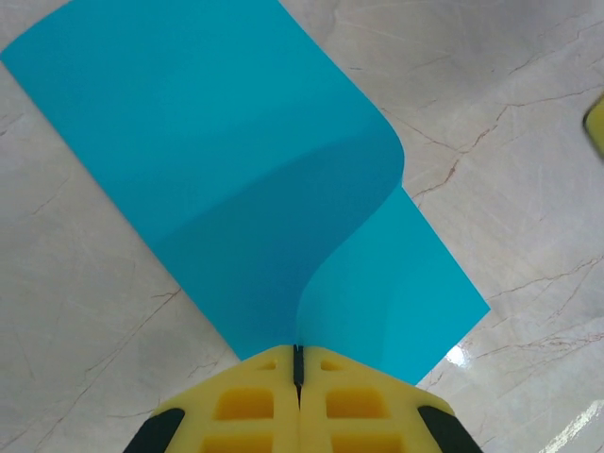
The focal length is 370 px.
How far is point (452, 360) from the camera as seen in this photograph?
15.4cm

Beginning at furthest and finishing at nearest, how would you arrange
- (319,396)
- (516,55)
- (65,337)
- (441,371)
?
1. (516,55)
2. (441,371)
3. (65,337)
4. (319,396)

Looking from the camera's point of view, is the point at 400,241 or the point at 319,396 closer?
the point at 319,396

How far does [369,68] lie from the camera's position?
0.520ft

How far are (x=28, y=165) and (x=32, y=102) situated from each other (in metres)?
0.02

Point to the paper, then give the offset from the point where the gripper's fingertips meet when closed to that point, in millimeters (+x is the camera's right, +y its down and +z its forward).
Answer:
[236, 160], offset (-24, -61, 49)

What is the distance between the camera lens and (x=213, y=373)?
13.3 centimetres

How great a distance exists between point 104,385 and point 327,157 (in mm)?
116

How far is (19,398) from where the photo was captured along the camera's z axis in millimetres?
120

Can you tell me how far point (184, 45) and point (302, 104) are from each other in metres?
0.05

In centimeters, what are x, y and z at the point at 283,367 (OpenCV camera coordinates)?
(-0.3, 2.9, 7.7)

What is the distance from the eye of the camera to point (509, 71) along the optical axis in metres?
0.17

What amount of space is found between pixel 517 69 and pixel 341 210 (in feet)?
0.38

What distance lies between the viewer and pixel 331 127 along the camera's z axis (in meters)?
0.15

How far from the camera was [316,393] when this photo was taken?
0.219ft

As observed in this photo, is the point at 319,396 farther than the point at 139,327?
No

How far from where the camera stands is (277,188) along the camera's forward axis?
14.4 centimetres

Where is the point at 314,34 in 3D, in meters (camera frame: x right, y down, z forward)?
(0.008, -0.081, 0.154)
